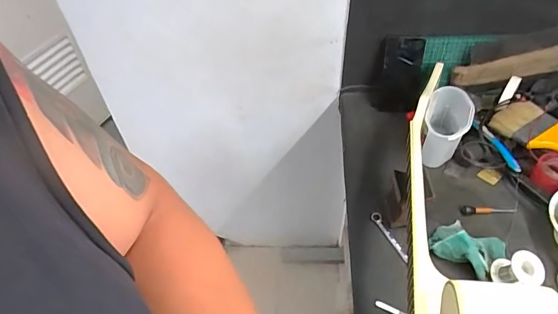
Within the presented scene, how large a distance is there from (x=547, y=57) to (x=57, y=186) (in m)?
0.943

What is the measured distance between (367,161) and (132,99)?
690mm

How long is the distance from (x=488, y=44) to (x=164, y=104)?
813 mm

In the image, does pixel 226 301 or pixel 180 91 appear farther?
pixel 180 91

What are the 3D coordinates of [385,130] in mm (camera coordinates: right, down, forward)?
(244, -61, 958)

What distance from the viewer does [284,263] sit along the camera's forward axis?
1.463m

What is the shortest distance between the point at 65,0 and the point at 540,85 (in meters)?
1.058

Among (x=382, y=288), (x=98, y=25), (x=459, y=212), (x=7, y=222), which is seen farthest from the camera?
(x=98, y=25)

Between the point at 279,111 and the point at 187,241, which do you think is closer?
the point at 187,241

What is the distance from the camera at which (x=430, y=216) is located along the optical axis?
0.771m

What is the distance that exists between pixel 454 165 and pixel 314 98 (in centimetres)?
37.4

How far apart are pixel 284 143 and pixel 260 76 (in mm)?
217

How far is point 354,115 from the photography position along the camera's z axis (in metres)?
0.971

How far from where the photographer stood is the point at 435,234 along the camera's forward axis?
2.366 feet

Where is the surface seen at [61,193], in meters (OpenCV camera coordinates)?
(-0.125, 0.021, 0.243)

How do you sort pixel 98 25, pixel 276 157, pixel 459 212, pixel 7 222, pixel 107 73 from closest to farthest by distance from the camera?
pixel 7 222, pixel 459 212, pixel 98 25, pixel 107 73, pixel 276 157

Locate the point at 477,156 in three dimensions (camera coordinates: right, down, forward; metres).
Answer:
(0.385, -0.001, 0.804)

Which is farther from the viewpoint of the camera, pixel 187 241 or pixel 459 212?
pixel 459 212

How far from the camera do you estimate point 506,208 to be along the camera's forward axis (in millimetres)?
749

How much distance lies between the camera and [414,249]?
536 millimetres

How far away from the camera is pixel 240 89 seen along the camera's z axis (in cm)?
110.2

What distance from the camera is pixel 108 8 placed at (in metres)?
0.939

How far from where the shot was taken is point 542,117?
32.71 inches
